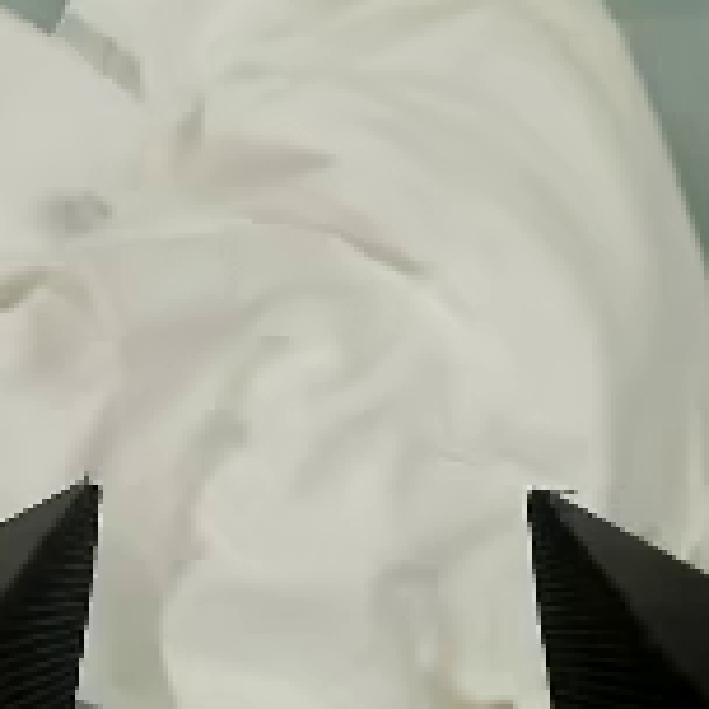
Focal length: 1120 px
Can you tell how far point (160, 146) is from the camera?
About 12.7 in
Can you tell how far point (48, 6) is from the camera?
About 13.4 in
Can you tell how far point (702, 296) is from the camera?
About 11.9 in
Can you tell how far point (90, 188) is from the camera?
About 12.9 in
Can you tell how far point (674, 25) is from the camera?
About 12.3 in
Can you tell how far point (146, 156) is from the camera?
About 12.7 in
